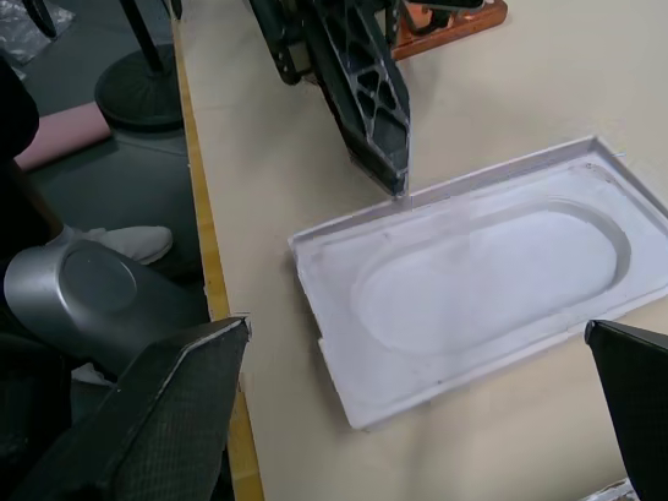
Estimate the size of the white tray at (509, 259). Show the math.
Actual size ≈ 18.5 cm
Edge pixels: (321, 334), (660, 201)
Size in pixels = √((660 − 321)² + (334 − 201)²) = 364 px
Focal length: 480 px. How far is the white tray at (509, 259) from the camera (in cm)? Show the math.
Depth = focal length × actual size ÷ size in pixels = 480 × 18.5 ÷ 364 = 24.4 cm
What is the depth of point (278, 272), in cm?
24.1
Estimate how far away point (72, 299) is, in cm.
33.0
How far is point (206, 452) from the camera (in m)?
0.077
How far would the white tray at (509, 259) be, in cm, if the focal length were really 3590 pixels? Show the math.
Depth = focal length × actual size ÷ size in pixels = 3590 × 18.5 ÷ 364 = 182.5 cm
